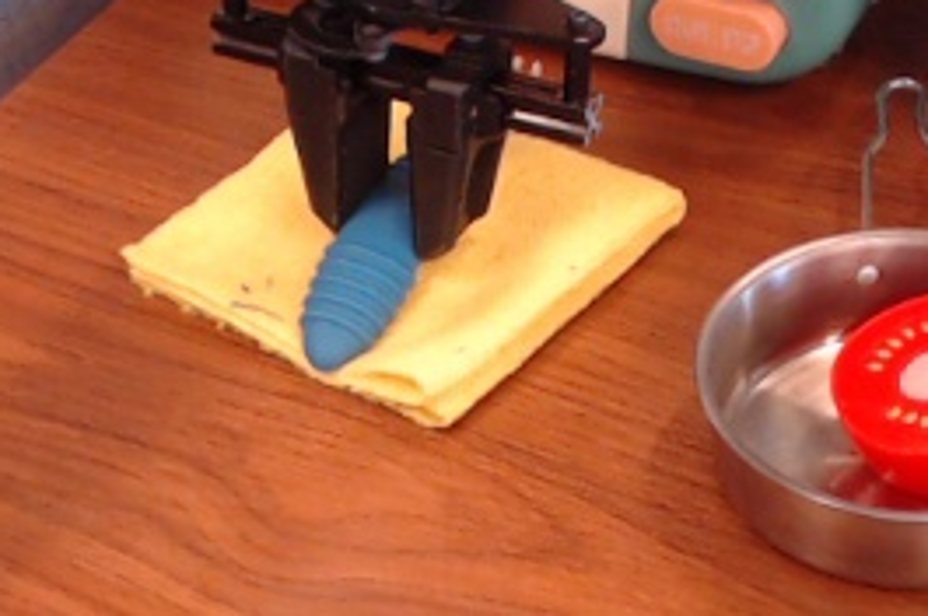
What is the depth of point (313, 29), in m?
0.513
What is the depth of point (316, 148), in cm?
52.5
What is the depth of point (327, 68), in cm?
50.9
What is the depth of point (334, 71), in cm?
51.2
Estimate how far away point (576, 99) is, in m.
0.500
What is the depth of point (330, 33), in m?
0.513
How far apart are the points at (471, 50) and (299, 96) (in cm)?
4.6
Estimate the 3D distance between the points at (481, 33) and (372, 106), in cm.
4.2
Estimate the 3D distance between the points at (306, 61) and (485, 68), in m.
0.044
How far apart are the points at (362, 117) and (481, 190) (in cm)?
3.5
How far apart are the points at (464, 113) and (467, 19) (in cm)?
2.2
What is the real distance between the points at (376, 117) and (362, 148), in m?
0.009
